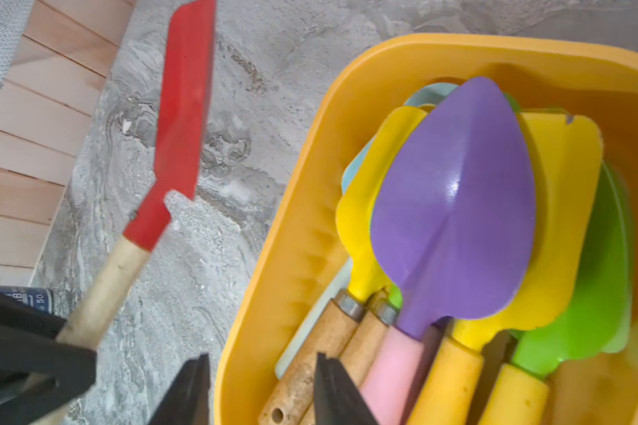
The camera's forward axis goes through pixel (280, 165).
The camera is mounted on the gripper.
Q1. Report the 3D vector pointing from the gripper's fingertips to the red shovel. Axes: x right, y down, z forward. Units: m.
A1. (-0.075, 0.012, 0.070)

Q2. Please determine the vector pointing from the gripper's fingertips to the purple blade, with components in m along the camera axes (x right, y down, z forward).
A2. (0.089, -0.029, 0.083)

